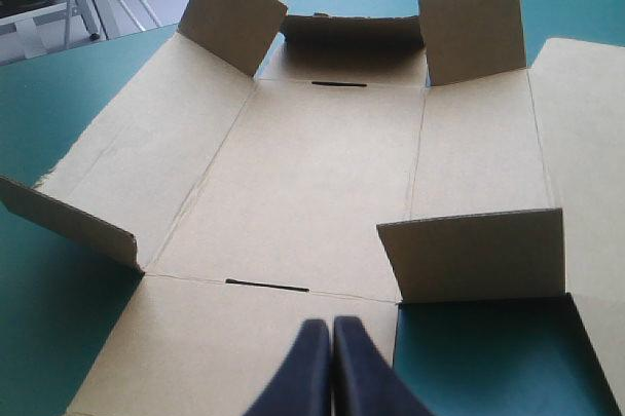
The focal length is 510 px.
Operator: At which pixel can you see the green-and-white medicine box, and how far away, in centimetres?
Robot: I'd need a view that shows the green-and-white medicine box, and this one doesn't.
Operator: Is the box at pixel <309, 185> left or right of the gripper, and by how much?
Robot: left by 1.1 centimetres
